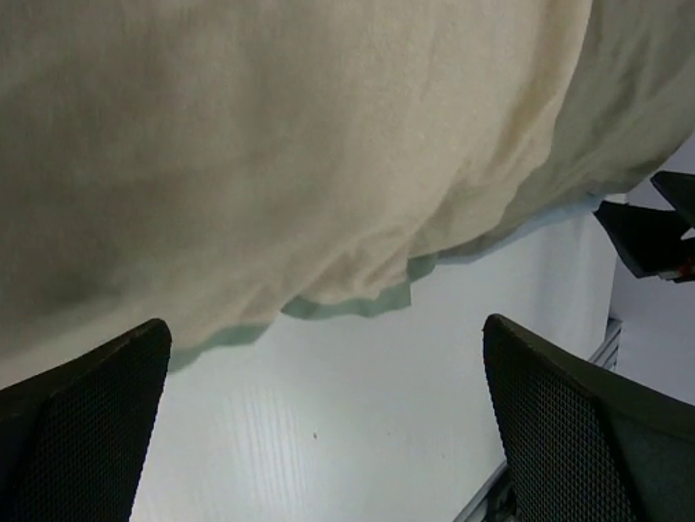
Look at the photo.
Which of these is closer to the viewer: the surface at (x=541, y=397) or the surface at (x=602, y=24)? Reply in plain English.

The surface at (x=541, y=397), by the look of it.

Which is nearest the camera out of the surface at (x=458, y=385) and the surface at (x=596, y=98)? Reply in plain English.

That would be the surface at (x=596, y=98).

Judging by depth only, is the surface at (x=453, y=475) nearer to the viewer than the surface at (x=687, y=26)? True or false?

False

Estimate the camera's range to the surface at (x=672, y=138). Reply in plain English.

0.434m or so.

